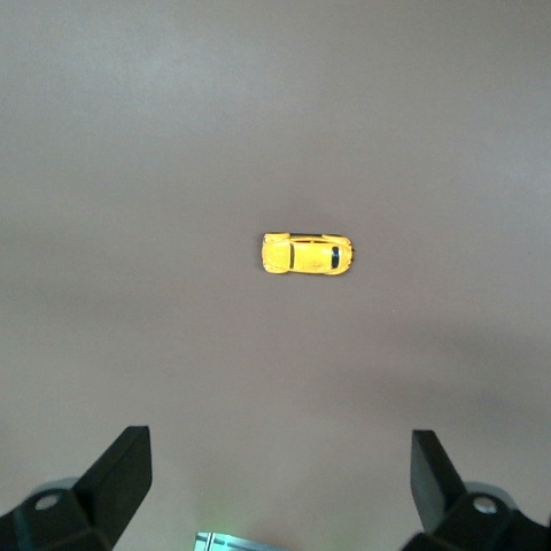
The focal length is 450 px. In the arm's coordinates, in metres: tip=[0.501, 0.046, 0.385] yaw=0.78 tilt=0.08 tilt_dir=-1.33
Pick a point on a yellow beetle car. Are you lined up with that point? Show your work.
Yellow beetle car: pixel (307, 253)
Spot straight below the gripper: (314, 271)
Offset right in the image: about -0.008 m
Offset up in the image: about 0.022 m
Image right, in the arm's axes = (cos(yaw), sin(yaw)) = (cos(0.78), sin(0.78)) = (0.711, 0.703)
Image up, in the arm's axes = (-sin(yaw), cos(yaw)) = (-0.703, 0.711)
Move = offset right * image right + offset up * image up = -0.008 * (0.711, 0.703) + 0.022 * (-0.703, 0.711) = (-0.021, 0.010) m
Target = tip + move = (0.501, 0.046) + (-0.021, 0.010) = (0.480, 0.056) m
Length of the move = sqrt((-0.021)^2 + 0.010^2) = 0.023 m
Lined up (within 0.02 m)? 0.023 >= 0.02, so no
